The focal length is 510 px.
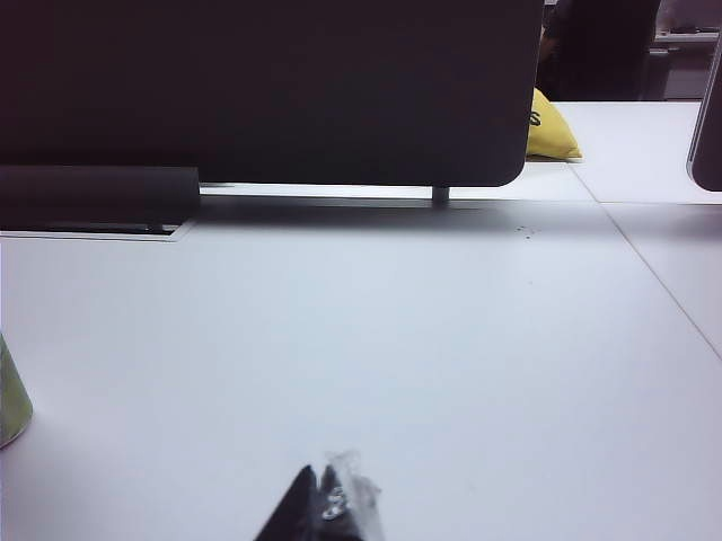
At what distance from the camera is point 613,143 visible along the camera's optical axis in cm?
93.7

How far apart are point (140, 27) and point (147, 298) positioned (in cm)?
34.2

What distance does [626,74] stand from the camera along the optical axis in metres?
2.473

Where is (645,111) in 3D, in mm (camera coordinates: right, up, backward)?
(645, 366, -1194)

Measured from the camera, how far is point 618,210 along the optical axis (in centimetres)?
64.5

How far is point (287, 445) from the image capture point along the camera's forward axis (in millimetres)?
311

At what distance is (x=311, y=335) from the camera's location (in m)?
0.414

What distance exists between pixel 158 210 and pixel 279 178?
16.0cm

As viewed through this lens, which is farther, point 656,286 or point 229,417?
point 656,286

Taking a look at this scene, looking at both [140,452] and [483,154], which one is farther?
[483,154]

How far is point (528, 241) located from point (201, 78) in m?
0.430

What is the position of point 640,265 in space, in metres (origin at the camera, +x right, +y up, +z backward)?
(0.271, 0.003, -0.512)

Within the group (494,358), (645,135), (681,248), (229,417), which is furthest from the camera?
(645,135)

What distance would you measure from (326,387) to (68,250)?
0.377m

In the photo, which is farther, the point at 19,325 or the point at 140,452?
the point at 19,325

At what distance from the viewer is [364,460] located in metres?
0.300

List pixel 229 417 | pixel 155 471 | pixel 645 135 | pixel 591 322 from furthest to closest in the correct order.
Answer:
pixel 645 135
pixel 591 322
pixel 229 417
pixel 155 471

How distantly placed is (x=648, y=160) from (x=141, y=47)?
76.3 centimetres

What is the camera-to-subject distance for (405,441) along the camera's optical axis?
313mm

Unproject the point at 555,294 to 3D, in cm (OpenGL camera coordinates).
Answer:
(17.0, -2.3, -46.5)

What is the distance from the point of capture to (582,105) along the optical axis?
4.160 ft

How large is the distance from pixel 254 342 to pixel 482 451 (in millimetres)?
194

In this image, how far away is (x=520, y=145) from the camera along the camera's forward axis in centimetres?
61.6
